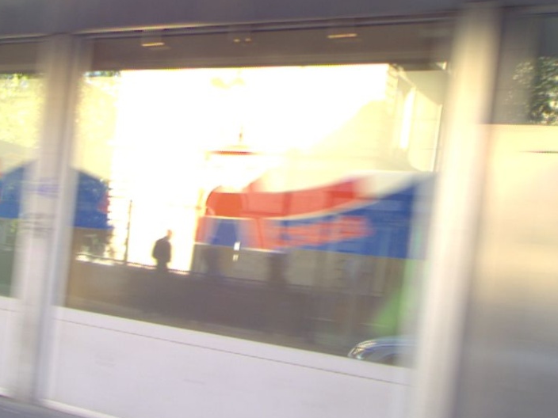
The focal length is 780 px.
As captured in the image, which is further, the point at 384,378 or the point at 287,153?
the point at 287,153

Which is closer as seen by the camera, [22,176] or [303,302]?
[303,302]

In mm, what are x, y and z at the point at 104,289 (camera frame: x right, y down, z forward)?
(-1567, 694, 6844)

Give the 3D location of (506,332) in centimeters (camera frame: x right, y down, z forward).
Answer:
(131, 70, 464)

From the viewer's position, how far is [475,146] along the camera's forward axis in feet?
15.7

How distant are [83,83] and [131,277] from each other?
1845mm

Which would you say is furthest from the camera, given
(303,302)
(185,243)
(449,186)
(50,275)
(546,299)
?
(50,275)

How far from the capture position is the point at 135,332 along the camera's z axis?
5817 millimetres

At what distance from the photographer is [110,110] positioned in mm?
6225

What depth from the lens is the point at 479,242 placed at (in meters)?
4.79

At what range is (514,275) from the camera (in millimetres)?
4679

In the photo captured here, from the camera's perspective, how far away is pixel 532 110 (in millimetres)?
5374

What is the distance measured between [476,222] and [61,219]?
325 cm

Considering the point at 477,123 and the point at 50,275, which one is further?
the point at 50,275

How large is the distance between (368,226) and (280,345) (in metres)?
1.09

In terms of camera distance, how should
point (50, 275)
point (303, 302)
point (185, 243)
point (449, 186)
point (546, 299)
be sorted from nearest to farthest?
point (546, 299), point (449, 186), point (303, 302), point (185, 243), point (50, 275)

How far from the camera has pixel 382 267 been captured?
5.10m

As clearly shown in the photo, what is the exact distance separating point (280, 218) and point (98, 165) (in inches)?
65.6

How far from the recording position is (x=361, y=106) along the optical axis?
528cm

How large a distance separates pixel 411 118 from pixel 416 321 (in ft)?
4.07

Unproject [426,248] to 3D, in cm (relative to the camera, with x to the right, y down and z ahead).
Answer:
(90, 24, 497)

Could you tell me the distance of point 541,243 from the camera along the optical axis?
184 inches

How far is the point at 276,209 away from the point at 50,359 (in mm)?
2272
